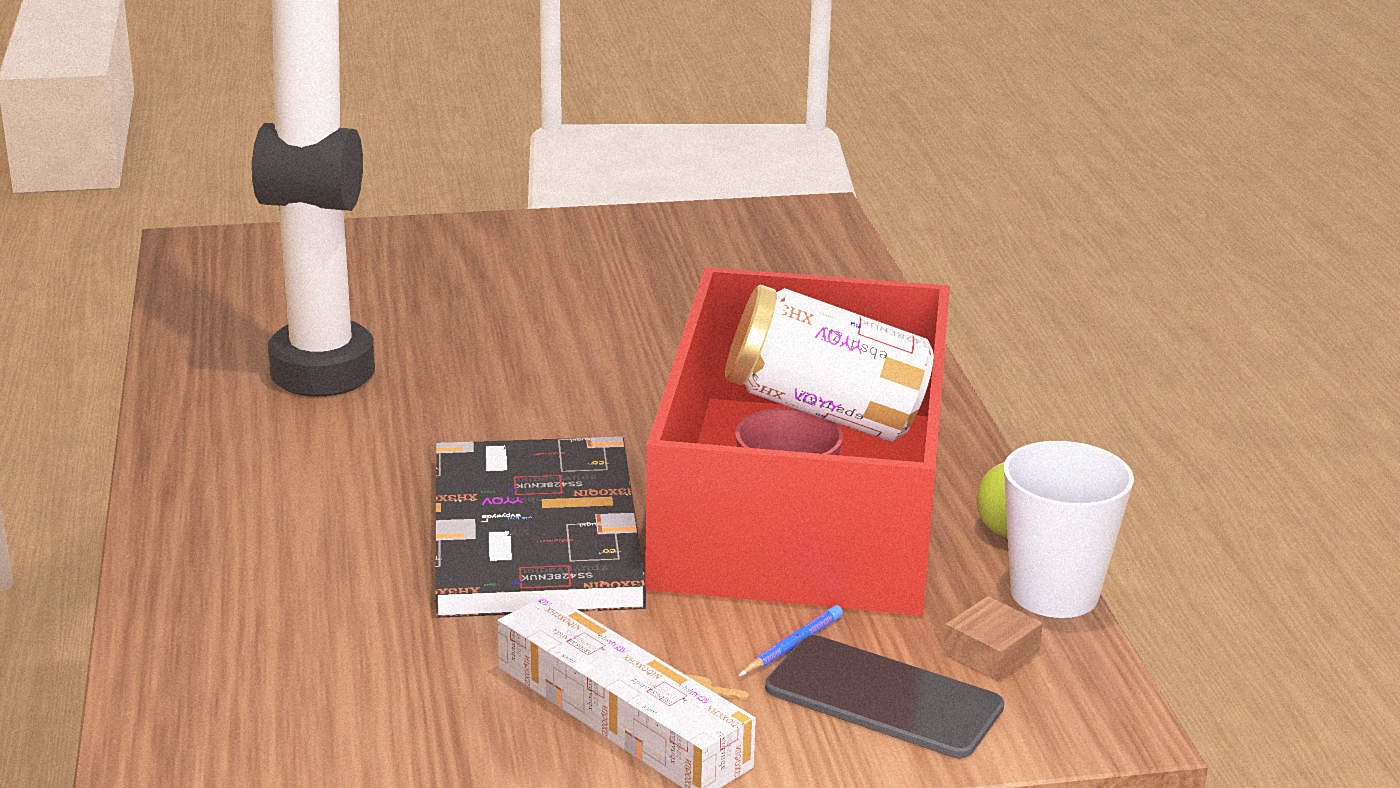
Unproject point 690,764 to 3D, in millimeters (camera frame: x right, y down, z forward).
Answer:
(-6, 230, 1333)

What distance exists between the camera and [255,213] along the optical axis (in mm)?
3930

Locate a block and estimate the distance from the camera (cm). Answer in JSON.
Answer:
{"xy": [992, 638], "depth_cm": 145.6}

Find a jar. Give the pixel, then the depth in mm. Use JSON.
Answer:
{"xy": [830, 362], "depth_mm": 1559}

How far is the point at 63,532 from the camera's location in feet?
9.679

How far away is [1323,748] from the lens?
257.5cm

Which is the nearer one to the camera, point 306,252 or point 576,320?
point 306,252

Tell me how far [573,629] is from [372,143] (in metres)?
2.947

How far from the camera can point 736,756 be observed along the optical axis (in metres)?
1.348

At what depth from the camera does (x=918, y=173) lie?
13.658ft

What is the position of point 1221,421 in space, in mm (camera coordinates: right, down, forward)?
(802, 42, 3297)

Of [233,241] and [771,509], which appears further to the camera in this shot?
[233,241]

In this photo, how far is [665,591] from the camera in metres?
1.545

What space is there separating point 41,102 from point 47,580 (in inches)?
53.75

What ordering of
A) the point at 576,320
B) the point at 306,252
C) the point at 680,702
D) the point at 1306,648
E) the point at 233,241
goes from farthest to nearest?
the point at 1306,648
the point at 233,241
the point at 576,320
the point at 306,252
the point at 680,702

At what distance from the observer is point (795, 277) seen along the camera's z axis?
68.44 inches

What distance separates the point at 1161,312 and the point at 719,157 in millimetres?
1015

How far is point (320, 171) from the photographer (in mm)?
1707

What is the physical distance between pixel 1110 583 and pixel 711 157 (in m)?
0.799
